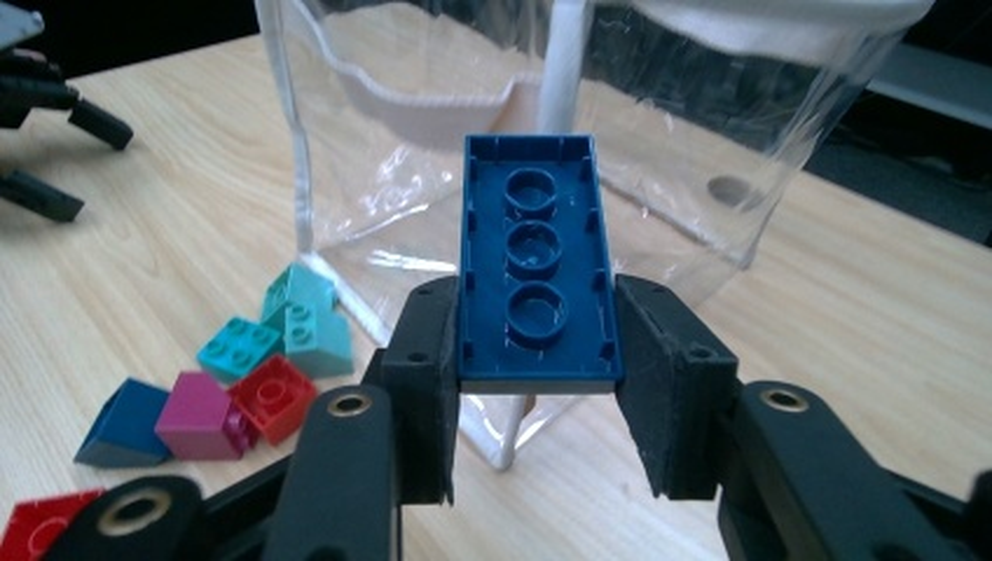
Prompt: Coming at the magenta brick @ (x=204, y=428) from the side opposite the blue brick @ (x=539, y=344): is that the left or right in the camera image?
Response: Left.

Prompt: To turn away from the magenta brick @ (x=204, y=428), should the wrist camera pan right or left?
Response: Right.

